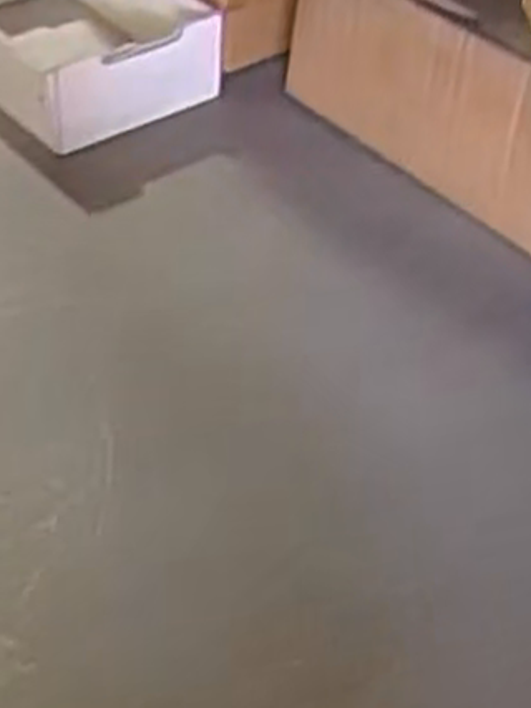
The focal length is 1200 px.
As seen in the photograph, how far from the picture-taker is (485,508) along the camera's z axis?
2.533 feet

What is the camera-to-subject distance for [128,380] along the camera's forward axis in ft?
2.794

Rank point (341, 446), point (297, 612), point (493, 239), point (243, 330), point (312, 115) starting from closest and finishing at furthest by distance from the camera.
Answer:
point (297, 612)
point (341, 446)
point (243, 330)
point (493, 239)
point (312, 115)

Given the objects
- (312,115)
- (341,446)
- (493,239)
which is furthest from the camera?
(312,115)

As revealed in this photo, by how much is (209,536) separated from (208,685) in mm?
104

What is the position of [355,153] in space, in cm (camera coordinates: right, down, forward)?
(8.4, -18.7, 111.8)

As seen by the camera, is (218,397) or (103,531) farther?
(218,397)

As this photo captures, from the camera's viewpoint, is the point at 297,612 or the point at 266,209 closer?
the point at 297,612

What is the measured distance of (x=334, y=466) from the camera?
78.1cm

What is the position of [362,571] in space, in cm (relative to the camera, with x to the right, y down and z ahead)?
(5.9, 13.1, 72.1)

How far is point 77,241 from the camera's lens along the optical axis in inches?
38.71

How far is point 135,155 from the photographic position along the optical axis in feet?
3.570

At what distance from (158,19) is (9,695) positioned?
744 mm

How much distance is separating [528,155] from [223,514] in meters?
0.402

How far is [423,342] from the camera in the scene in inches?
35.90

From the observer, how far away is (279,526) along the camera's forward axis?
0.747m

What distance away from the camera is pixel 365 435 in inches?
31.86

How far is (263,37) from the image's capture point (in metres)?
1.184

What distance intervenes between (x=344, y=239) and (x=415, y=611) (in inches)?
16.09

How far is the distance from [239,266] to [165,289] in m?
0.068

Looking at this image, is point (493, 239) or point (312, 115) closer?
point (493, 239)

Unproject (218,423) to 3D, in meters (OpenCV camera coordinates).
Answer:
(-0.032, 0.047, 0.815)

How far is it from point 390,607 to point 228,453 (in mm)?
157
